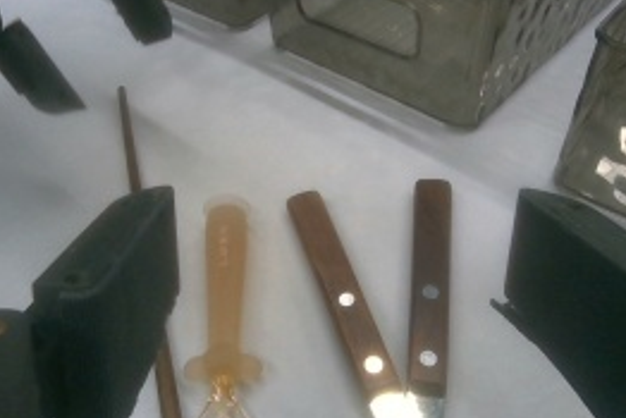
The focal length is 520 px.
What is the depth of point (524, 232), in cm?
9.5
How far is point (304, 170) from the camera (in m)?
0.262
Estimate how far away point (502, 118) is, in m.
0.276
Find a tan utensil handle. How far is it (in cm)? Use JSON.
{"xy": [376, 371], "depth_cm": 17.6}
